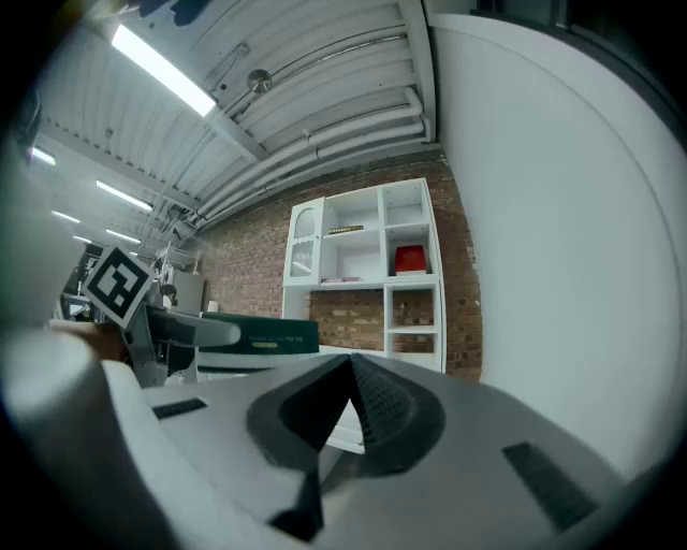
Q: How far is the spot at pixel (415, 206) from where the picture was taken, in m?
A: about 1.13 m
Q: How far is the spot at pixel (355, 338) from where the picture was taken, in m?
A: about 1.17 m
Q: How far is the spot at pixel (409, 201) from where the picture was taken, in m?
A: about 1.10 m
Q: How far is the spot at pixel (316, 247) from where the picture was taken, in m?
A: about 1.05 m
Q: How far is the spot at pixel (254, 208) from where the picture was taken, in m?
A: about 2.05 m
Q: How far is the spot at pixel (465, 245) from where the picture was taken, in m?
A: about 1.01 m
